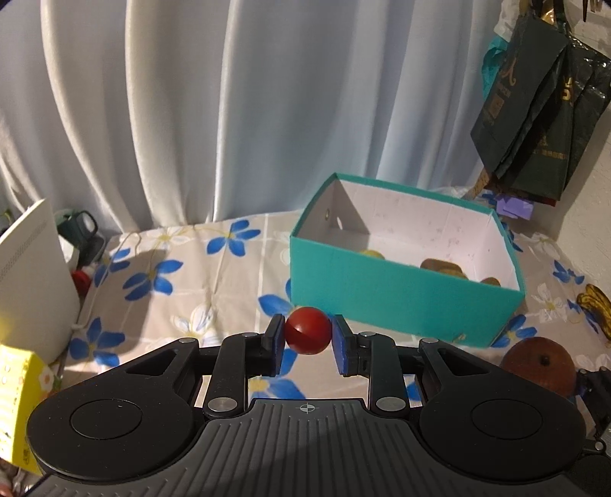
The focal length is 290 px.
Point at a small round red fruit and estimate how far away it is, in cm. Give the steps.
Pixel: (308, 325)
Opposite edges: (308, 307), (308, 354)
Size in the image = 354 - 307 = 47 px
Physical size ≈ 2.3 cm
Distance = focal length · physical size / size in the image = 290 · 2.3 / 47 = 14.2 cm
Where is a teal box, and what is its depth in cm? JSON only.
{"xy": [353, 214], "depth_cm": 50.0}
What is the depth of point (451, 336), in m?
0.320
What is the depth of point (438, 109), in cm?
50.6
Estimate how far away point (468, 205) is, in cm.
41.7
